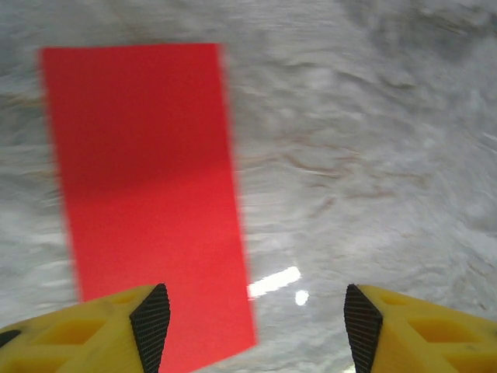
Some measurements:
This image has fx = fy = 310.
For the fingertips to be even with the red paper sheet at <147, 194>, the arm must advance 3.4 inches.
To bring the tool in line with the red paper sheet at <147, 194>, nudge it left.
